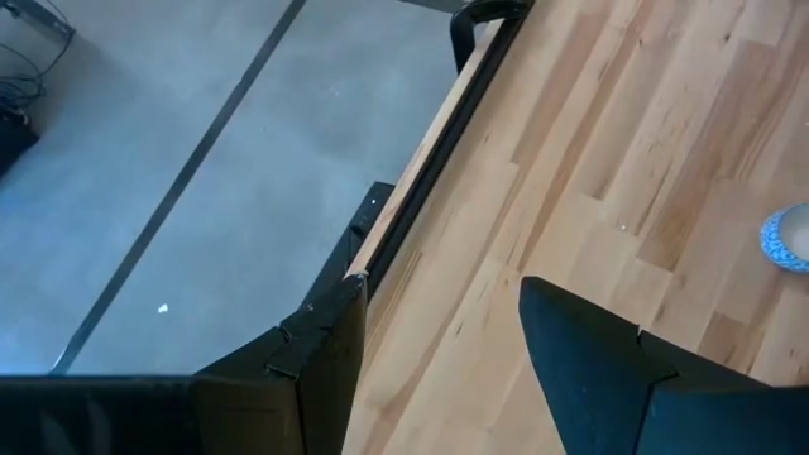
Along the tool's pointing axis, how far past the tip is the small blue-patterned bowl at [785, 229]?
I'd say 10.2 in.

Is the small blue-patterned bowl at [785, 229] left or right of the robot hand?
Should be right.

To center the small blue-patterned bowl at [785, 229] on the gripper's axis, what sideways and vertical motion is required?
Go 13.4 in right and 2.8 in down.

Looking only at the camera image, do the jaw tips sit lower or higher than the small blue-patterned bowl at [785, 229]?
In the camera image, the jaw tips appear lower than the small blue-patterned bowl at [785, 229].

